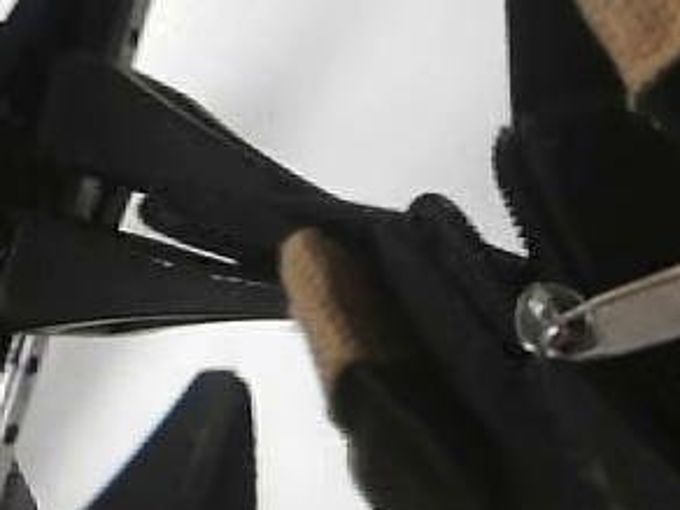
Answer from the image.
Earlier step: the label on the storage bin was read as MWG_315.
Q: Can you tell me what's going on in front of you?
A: I see a cluster of dark shapes, some with ribbed edges, against a pale, plain background. Tan, rounded parts stick out of the black material in two places. On the right there is a shiny, clear round piece next to a flat, silvery strip.
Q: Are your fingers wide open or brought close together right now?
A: Brought close together
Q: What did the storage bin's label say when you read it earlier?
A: The storage bin's label said MWG_315.
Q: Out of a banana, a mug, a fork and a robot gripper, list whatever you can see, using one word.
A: Gripper
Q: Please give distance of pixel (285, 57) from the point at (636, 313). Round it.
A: The direct distance between pixel (285, 57) and the point at (636, 313) works out to 0.37 m.
